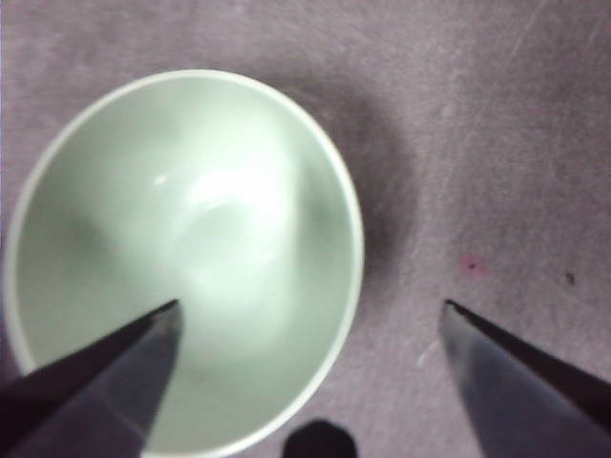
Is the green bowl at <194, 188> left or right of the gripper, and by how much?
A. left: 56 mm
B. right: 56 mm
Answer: A.
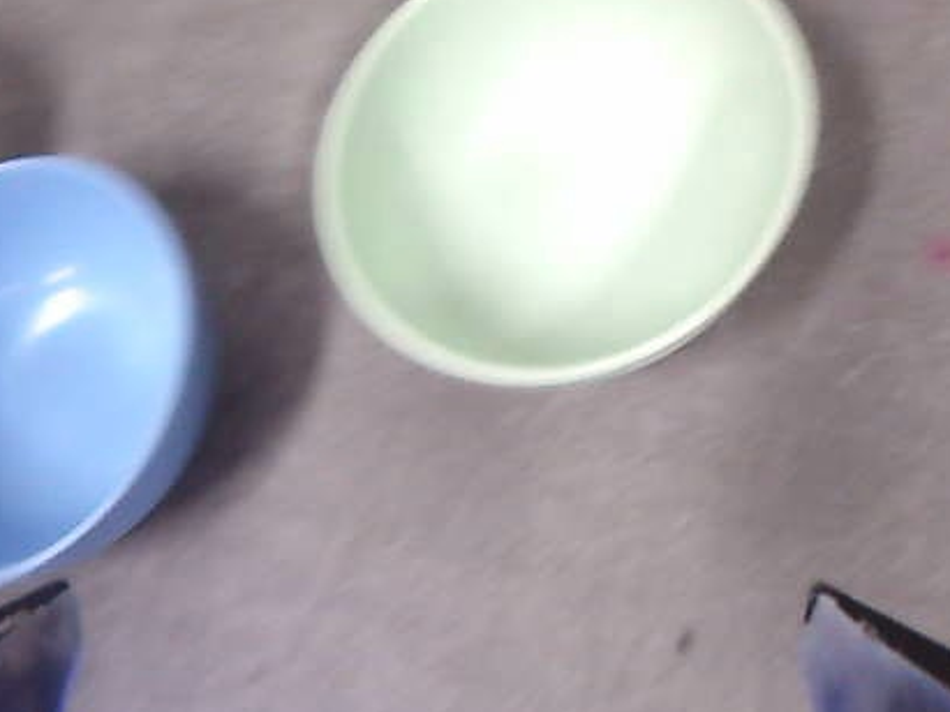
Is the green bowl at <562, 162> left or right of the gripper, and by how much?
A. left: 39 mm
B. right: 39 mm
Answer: B.
